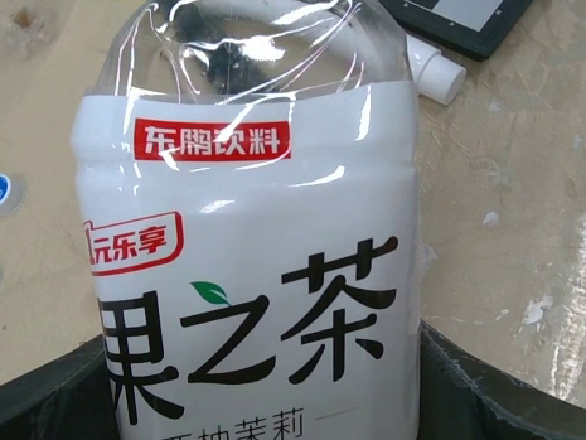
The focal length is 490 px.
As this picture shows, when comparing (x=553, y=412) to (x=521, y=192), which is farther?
(x=521, y=192)

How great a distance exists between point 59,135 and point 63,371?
0.358 meters

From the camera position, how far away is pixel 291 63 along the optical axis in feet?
0.287

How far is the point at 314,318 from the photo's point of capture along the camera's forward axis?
8.9 centimetres

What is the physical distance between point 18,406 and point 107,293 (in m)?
0.023

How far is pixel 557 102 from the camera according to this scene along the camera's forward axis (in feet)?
1.002

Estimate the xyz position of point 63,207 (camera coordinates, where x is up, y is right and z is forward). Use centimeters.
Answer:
(0.9, -17.7, 38.1)

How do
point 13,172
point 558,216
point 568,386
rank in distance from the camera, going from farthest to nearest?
point 13,172
point 558,216
point 568,386

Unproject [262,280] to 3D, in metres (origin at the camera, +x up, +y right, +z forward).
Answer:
(-0.011, -0.005, 0.087)

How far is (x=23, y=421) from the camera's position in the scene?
75mm

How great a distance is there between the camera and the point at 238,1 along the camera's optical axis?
9.3 cm

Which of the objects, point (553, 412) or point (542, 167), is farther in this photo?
point (542, 167)

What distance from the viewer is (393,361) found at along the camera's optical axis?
0.095 meters

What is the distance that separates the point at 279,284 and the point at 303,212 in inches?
0.54

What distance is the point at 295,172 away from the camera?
8.4cm

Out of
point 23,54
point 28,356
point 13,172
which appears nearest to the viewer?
point 28,356

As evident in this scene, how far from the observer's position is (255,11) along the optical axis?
92 mm

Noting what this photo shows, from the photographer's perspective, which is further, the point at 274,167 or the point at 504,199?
the point at 504,199

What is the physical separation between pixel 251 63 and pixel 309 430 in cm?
7.0

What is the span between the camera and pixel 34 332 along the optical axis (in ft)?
1.148

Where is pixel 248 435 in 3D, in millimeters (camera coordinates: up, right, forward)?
(-42, -9, 93)

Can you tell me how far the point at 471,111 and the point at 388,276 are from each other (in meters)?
0.262

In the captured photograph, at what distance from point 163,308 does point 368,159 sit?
0.045 m
